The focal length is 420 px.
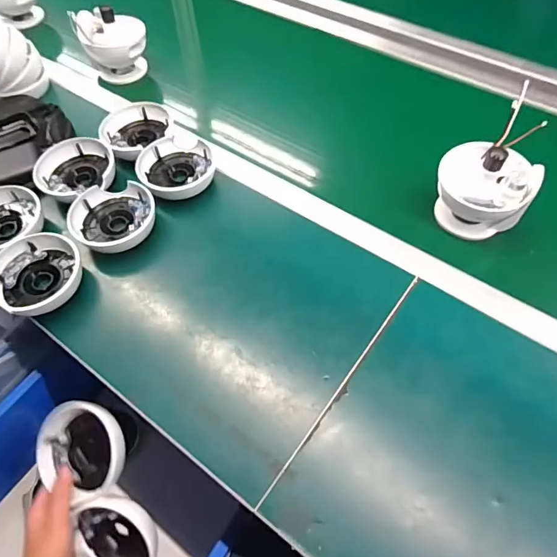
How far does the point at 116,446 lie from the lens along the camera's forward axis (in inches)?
19.54

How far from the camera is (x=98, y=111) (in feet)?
2.600

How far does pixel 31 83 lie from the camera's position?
30.63 inches

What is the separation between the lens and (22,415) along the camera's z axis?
0.696m

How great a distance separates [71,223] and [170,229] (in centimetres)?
13.3

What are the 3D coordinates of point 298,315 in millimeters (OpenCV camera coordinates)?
(25, 48, 546)

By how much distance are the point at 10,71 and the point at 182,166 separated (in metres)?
0.372

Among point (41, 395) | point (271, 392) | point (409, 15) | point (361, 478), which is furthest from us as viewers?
point (409, 15)

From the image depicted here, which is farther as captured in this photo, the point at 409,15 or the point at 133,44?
the point at 409,15

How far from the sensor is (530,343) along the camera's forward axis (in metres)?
0.494

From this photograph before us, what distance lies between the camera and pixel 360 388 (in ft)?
1.621

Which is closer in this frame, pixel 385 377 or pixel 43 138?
pixel 385 377

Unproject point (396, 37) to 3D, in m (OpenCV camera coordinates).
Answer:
(0.239, -0.490, 0.888)

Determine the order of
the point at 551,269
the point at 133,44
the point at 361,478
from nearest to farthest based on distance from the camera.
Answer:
the point at 361,478, the point at 133,44, the point at 551,269

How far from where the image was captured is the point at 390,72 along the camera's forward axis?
0.860m

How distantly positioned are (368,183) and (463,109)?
0.236 m

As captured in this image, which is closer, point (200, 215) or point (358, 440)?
point (358, 440)

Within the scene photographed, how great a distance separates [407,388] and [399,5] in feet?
4.066

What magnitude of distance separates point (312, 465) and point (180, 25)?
48.32 inches

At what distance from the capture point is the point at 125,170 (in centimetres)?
69.2

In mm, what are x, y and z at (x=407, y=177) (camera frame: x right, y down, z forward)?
(271, -211, 906)

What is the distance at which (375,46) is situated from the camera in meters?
0.873

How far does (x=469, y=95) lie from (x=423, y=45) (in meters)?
0.172
